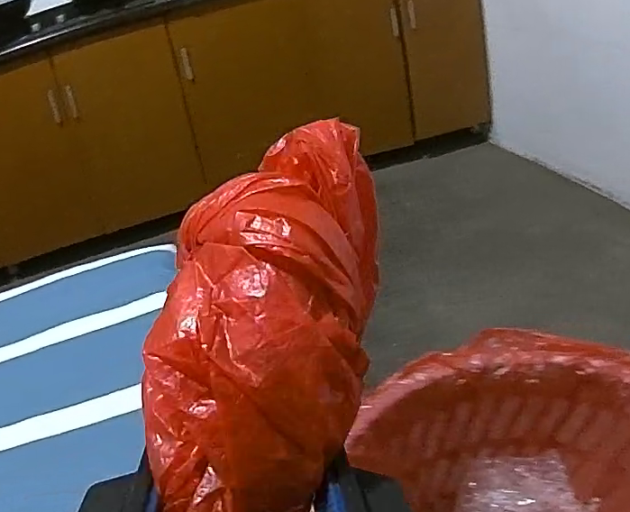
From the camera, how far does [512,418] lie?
38.5cm

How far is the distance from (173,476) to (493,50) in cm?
219.1

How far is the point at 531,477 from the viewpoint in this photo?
1.237 feet

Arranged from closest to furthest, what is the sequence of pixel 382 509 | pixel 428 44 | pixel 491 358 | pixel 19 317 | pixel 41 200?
1. pixel 382 509
2. pixel 491 358
3. pixel 19 317
4. pixel 41 200
5. pixel 428 44

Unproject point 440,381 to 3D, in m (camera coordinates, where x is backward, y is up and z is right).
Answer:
(-0.368, -0.084, 0.087)

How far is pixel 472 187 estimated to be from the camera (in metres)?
1.843

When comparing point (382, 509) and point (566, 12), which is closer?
point (382, 509)

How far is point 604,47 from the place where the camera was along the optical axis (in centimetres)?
145.0

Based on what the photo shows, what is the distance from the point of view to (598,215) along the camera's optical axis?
1.565m

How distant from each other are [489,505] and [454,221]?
1353 millimetres

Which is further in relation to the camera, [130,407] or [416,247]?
[416,247]

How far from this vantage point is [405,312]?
1.297 meters

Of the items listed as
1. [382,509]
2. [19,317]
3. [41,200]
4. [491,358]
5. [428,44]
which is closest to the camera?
[382,509]

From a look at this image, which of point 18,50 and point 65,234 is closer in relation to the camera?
point 18,50

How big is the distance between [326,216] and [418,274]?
4.435 ft

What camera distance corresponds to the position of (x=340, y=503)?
87 millimetres

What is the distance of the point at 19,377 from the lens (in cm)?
43.2

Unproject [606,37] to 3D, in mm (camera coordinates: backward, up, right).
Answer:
(-1429, 666, 895)

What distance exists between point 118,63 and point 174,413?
171.7 centimetres

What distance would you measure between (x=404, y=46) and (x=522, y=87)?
1.515 ft

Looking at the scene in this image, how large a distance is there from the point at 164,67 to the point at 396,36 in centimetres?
81.4

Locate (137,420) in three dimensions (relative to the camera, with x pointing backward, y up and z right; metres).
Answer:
(-0.370, -0.117, -0.125)

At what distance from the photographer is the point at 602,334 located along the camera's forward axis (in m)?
1.108
